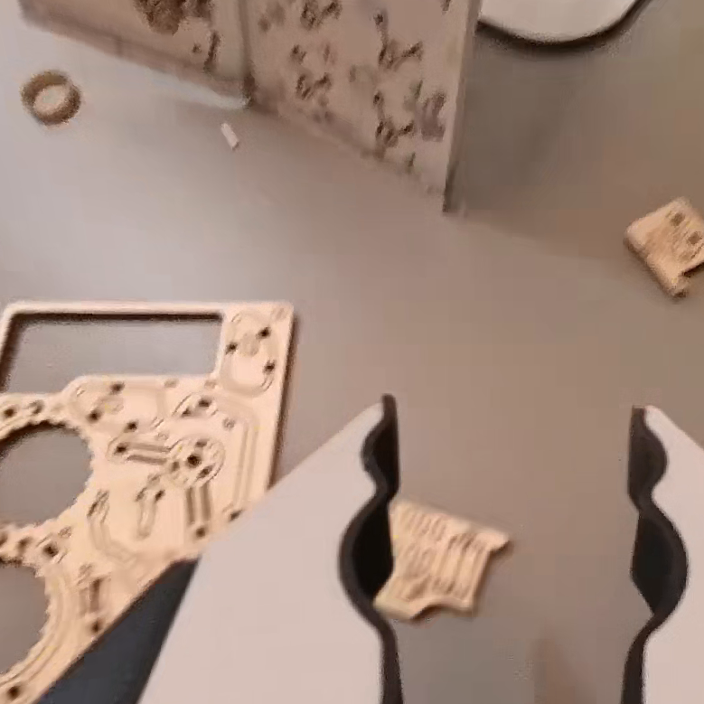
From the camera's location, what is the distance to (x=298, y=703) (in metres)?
0.072

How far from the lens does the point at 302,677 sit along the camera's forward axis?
7.5cm

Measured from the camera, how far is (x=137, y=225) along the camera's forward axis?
10.77 inches

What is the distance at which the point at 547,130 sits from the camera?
0.846 feet

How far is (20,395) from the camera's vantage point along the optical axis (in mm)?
244

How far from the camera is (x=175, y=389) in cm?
23.4

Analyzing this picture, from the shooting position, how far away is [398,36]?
23.0 centimetres

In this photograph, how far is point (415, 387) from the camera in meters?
0.219

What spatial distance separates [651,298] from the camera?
8.50 inches
